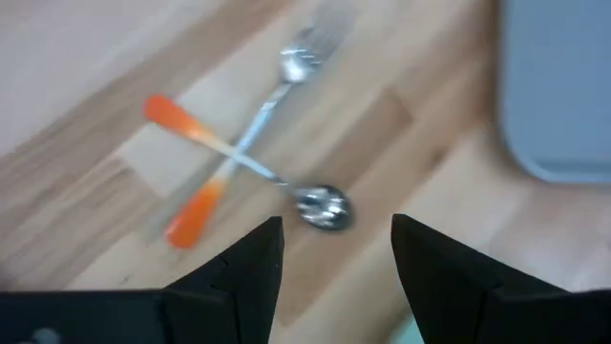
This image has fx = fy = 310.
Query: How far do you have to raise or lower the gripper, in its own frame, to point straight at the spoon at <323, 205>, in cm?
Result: down: 4.7 centimeters
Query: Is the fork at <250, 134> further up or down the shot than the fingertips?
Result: up
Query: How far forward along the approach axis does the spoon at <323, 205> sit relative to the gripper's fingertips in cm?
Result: 11.7 centimeters
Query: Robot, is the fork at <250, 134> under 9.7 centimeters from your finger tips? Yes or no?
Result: no
